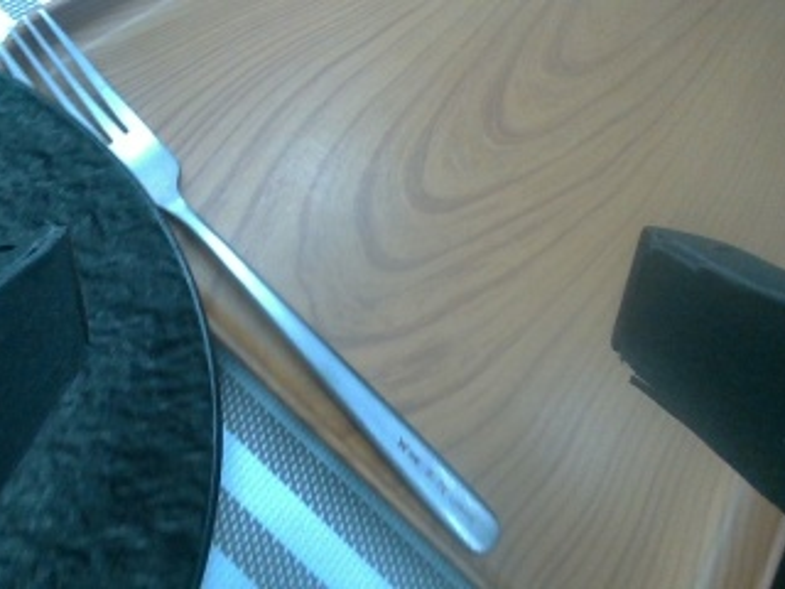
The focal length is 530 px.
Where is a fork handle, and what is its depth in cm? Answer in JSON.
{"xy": [437, 484], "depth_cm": 14.3}
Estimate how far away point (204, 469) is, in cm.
11.7
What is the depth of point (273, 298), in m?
0.149
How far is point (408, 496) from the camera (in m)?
0.144
